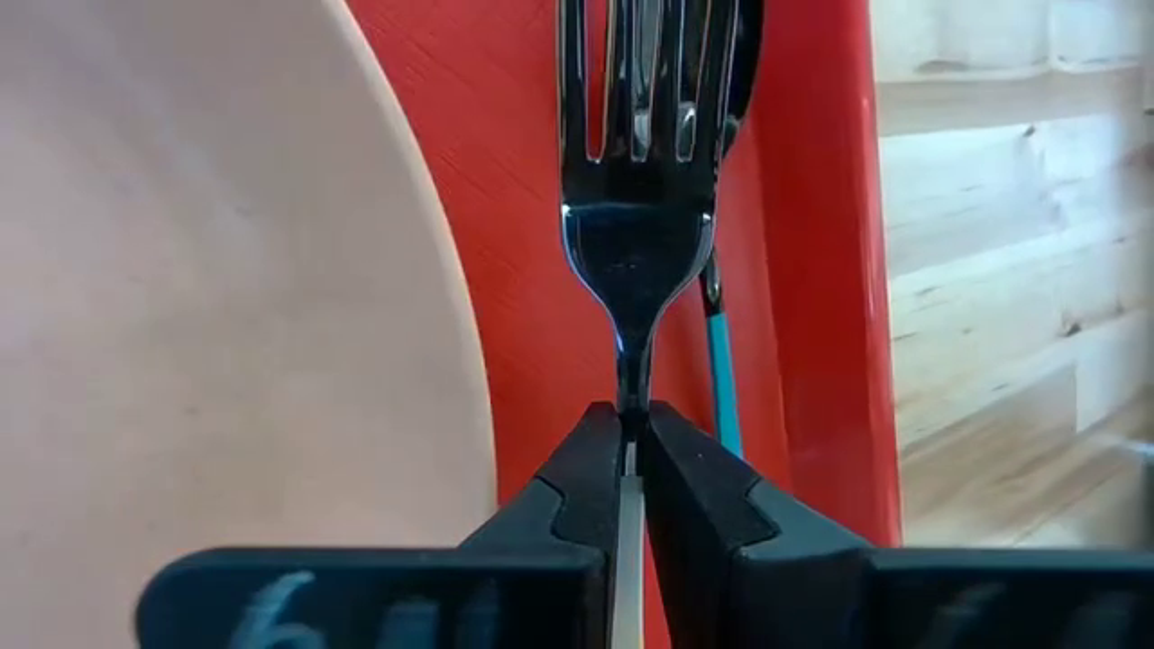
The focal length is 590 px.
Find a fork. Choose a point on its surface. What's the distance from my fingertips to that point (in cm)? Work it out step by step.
Where the fingertips would meet: pixel (635, 431), depth: about 11.0 cm
Fork: pixel (639, 191), depth: about 9.4 cm
Forward = object depth - fingertip depth = 9.4 - 11.0 = -1.6 cm
Right of the fingertips: about -0.1 cm
Down from the fingertips: about -4.1 cm
Distance = sqrt(forward^2 + right^2 + down^2) = sqrt((-1.6)^2 + (-0.1)^2 + (-4.1)^2) = 4.4 cm
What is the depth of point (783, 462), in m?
0.170
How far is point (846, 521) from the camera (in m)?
0.164
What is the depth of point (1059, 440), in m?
0.253
